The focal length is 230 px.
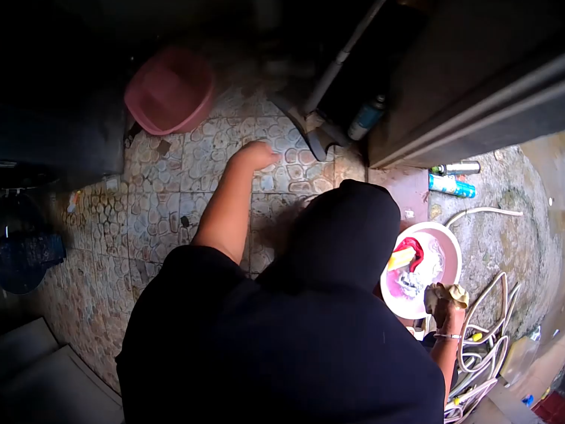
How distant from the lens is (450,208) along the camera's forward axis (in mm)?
835

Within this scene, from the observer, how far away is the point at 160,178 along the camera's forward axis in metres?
0.850

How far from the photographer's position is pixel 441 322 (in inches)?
15.52

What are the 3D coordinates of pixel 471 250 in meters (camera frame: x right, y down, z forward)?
(0.933, 0.176, 0.843)

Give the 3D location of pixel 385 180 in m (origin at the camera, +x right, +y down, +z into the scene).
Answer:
(0.376, -0.120, 0.788)

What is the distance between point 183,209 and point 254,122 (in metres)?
0.433

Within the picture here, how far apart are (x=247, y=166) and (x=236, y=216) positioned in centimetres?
10.4

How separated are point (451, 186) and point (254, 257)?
0.861 metres

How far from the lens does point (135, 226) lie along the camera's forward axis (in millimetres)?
865

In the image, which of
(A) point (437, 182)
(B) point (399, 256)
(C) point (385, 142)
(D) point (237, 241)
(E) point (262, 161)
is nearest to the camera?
(D) point (237, 241)

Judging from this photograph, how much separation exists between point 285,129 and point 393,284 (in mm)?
701

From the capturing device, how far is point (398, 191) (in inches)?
30.97

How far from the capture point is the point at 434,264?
2.391 ft

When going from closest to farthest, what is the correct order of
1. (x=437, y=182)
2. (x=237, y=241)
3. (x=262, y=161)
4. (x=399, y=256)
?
(x=237, y=241)
(x=262, y=161)
(x=399, y=256)
(x=437, y=182)

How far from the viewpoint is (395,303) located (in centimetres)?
72.5

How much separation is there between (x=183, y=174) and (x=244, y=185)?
1.839 ft

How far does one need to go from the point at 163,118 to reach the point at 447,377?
1.175 metres

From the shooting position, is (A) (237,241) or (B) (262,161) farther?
(B) (262,161)

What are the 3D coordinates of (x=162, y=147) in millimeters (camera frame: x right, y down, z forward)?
(-499, -271, 841)

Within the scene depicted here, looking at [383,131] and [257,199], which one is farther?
[257,199]

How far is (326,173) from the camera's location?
0.814m

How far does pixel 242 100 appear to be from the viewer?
83.4cm

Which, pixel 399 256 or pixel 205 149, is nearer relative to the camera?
pixel 399 256
